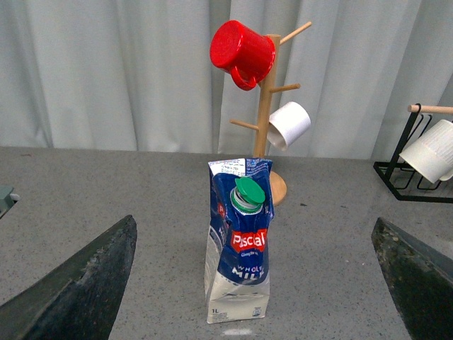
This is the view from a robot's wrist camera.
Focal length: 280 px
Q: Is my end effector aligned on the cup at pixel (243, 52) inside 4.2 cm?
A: Yes.
